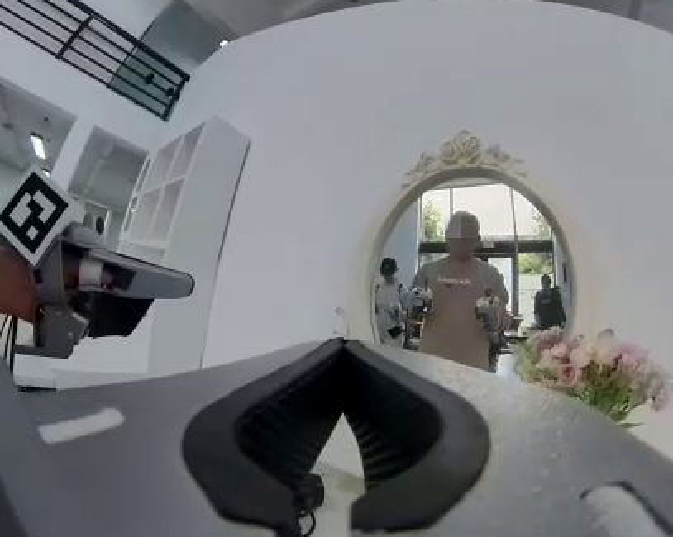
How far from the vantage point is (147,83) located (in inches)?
80.07

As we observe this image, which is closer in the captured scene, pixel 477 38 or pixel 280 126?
pixel 477 38

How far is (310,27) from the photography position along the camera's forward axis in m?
1.074

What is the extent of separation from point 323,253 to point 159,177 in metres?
1.237

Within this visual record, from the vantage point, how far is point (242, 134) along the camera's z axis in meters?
1.071

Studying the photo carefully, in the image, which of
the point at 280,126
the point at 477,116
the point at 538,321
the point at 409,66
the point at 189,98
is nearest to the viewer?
the point at 538,321

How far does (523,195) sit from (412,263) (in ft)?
0.984

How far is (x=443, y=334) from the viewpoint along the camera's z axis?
53.0cm

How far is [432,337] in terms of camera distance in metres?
0.543

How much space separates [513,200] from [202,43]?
4746mm

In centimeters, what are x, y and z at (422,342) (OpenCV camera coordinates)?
(19.3, 17.3, 55.2)

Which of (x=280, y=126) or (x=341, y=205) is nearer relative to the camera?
(x=341, y=205)

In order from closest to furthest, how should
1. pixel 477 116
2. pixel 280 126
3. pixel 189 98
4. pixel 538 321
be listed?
pixel 538 321
pixel 477 116
pixel 280 126
pixel 189 98

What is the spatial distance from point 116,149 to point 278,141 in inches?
107.45

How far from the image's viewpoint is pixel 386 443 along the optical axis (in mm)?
87

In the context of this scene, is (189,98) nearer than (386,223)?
No

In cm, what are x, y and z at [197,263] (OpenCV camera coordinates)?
(-58.0, -0.7, 97.8)

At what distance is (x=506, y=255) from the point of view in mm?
475

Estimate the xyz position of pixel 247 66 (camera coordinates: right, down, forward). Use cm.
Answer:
(-67.1, -143.2, 139.0)

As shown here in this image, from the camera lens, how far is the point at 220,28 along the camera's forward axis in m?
2.547

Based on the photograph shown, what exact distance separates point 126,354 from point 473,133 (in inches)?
58.02

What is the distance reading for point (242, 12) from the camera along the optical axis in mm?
2470

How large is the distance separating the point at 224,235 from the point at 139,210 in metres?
0.682
